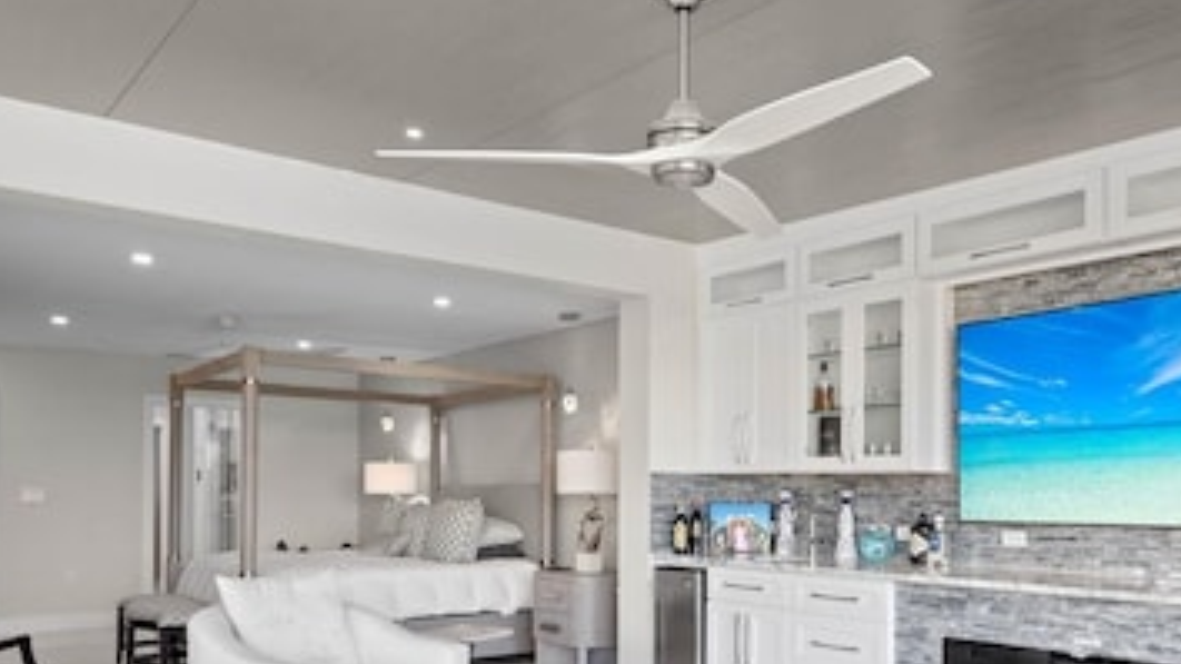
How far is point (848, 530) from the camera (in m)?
5.277
